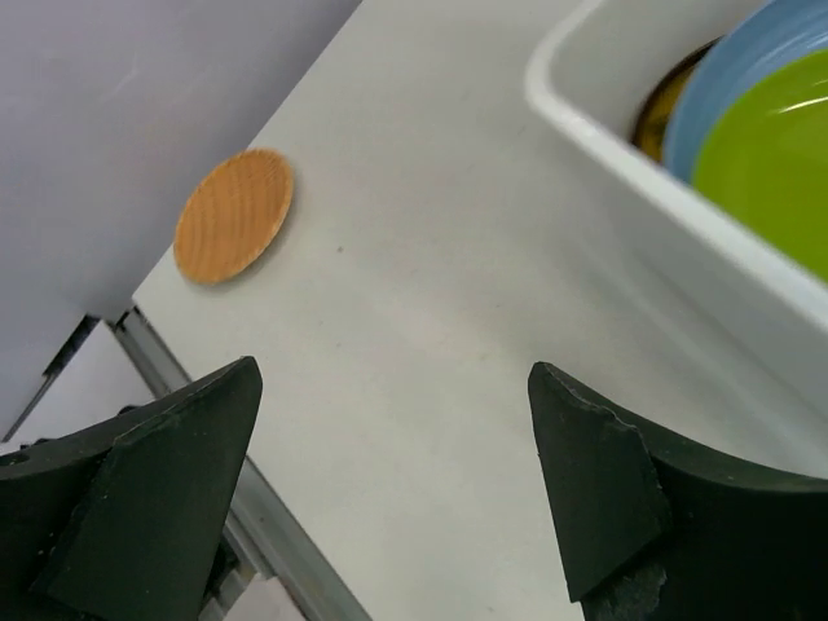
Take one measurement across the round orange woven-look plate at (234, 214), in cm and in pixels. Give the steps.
Actual size ≈ 17.7 cm
Edge pixels: (185, 274), (281, 155)
Size in the image = √((281 − 185)² + (274 − 155)²) = 153 px
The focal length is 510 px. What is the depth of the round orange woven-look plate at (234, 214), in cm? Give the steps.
Distance = focal length × actual size / size in the image = 510 × 17.7 / 153 = 59.0 cm
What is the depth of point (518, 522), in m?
0.345
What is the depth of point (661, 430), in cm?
9.4
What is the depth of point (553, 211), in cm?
42.0
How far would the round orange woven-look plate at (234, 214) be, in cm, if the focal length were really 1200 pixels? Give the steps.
Distance = focal length × actual size / size in the image = 1200 × 17.7 / 153 = 138.8 cm
